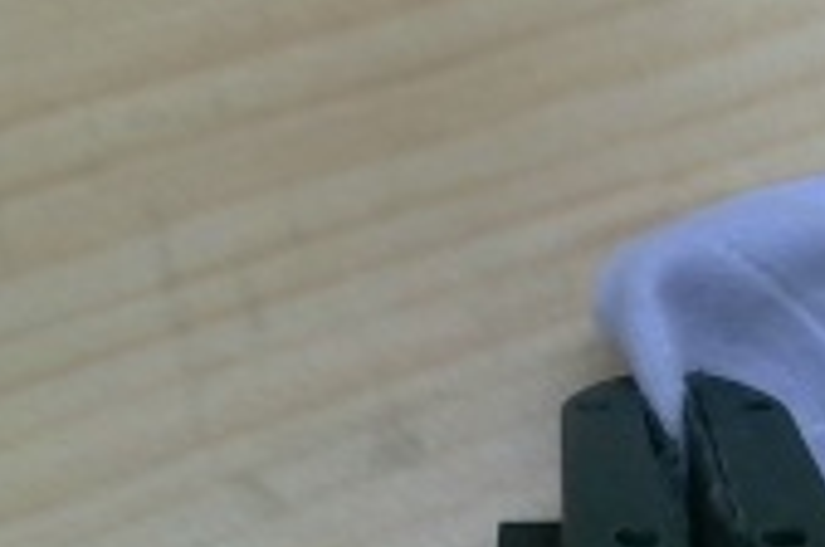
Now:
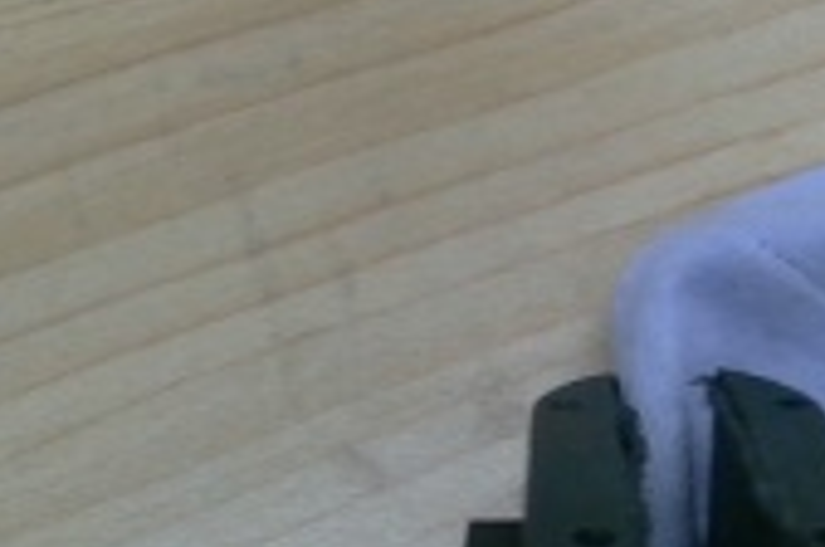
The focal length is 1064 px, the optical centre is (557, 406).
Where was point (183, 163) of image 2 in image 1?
[106, 200]
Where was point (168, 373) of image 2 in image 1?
[78, 401]
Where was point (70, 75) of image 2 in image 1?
[6, 116]
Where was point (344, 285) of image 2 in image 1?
[253, 318]
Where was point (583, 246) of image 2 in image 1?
[486, 282]
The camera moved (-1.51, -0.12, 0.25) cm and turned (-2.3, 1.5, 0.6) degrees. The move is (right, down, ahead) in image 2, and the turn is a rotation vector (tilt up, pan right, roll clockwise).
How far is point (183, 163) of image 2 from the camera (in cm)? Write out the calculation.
Match in image 1: (106, 200)
Lens distortion: small
Without the rotation = (106, 200) rotated by (2.3, -1.5, -0.6) degrees = (66, 158)
Disparity in x = 66 − 183 = -117 px
Pixels from centre = 66 − 557 = -491 px
Depth = (focal length × move right − pixels from centre × move ahead) / disparity = (1064 × (-1.51) − (-491) × 0.25) / (-117) = (-1606.64 − (-122.75)) / (-117) = -1483.89 / (-117) = 12.7 cm
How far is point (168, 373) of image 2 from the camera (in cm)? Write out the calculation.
Match in image 1: (78, 401)
Lens distortion: small
Without the rotation = (78, 401) rotated by (2.3, -1.5, -0.6) degrees = (43, 363)
Disparity in x = 43 − 168 = -125 px
Pixels from centre = 43 − 557 = -514 px
Depth = (focal length × move right − pixels from centre × move ahead) / disparity = (1064 × (-1.51) − (-514) × 0.25) / (-125) = (-1606.64 − (-128.5)) / (-125) = -1478.14 / (-125) = 11.8 cm
